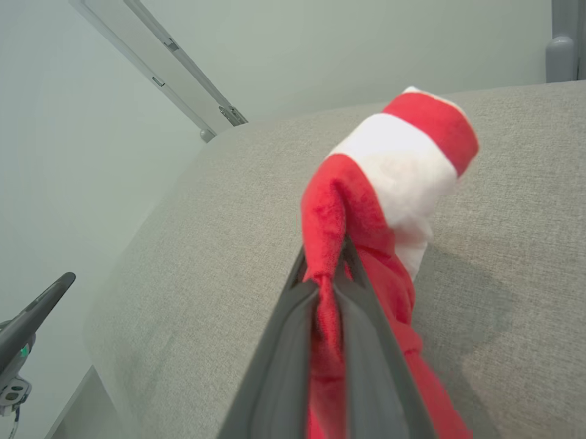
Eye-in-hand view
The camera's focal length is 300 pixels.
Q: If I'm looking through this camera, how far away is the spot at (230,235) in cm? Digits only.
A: 37.3
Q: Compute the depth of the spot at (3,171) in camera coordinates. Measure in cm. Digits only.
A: 70.9
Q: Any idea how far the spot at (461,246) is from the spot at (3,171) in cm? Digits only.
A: 94.0
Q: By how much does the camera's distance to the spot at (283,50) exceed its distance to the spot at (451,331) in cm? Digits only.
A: 53.5
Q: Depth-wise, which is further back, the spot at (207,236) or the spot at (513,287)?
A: spot at (207,236)
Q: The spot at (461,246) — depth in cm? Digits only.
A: 20.0
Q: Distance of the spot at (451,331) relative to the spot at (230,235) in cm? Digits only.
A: 26.6
